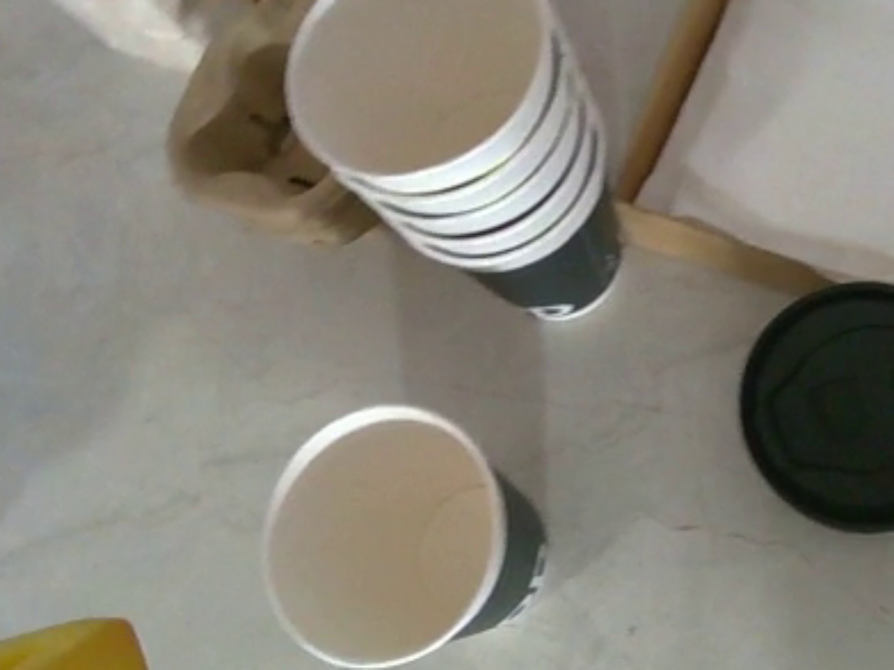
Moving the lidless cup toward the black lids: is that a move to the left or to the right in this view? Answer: Right.
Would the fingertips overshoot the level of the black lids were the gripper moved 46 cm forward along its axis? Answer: Yep.
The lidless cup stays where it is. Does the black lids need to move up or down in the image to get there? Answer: Down.
